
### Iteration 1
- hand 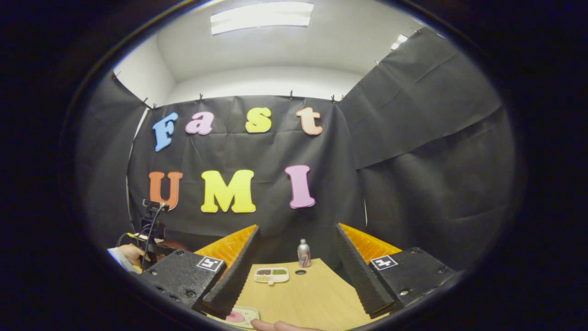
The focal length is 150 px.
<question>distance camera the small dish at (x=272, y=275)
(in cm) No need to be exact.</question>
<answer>51 centimetres.</answer>
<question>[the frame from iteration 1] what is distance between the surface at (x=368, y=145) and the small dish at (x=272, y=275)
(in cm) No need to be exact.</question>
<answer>100 centimetres.</answer>

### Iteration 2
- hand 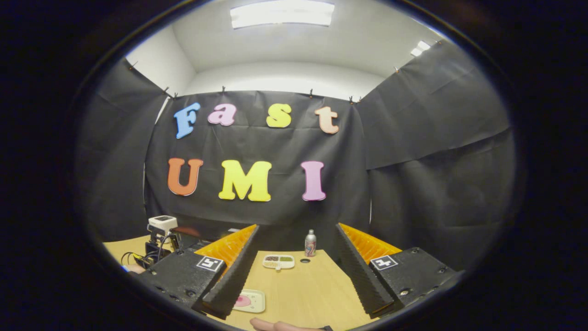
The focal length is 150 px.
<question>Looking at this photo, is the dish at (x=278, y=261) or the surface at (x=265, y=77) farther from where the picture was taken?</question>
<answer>The surface at (x=265, y=77).</answer>
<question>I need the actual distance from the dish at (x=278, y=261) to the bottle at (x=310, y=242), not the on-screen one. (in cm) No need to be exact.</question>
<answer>21 centimetres.</answer>
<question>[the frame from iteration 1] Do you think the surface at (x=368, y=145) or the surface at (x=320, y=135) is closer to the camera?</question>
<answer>The surface at (x=368, y=145).</answer>

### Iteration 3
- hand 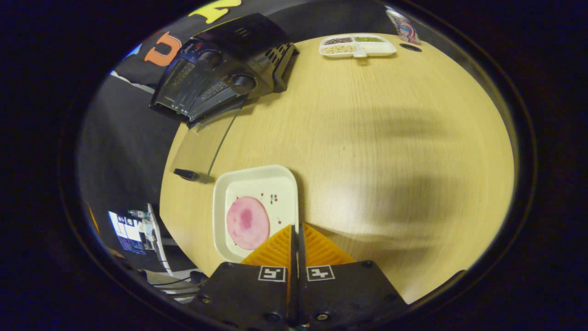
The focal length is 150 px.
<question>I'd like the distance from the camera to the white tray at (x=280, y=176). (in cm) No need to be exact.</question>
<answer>18 centimetres.</answer>
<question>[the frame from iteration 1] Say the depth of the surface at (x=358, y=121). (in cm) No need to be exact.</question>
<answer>96 centimetres.</answer>
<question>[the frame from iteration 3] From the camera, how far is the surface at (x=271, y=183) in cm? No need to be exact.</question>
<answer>19 centimetres.</answer>
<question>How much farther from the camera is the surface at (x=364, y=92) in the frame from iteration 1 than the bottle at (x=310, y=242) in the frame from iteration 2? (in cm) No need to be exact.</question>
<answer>17 centimetres.</answer>
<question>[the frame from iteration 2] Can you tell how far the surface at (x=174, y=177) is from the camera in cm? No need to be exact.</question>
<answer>83 centimetres.</answer>
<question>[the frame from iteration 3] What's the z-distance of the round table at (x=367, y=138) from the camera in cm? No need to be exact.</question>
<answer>15 centimetres.</answer>
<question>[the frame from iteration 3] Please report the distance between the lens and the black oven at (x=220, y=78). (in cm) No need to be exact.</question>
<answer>17 centimetres.</answer>
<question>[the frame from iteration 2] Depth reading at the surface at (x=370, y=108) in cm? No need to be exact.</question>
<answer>100 centimetres.</answer>
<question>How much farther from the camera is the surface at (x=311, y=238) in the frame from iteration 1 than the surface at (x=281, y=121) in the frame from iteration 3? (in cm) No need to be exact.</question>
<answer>61 centimetres.</answer>
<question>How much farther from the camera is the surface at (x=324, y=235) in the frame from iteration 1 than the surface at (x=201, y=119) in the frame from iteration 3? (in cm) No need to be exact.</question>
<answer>52 centimetres.</answer>
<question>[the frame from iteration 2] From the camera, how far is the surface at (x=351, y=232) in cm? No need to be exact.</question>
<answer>13 centimetres.</answer>
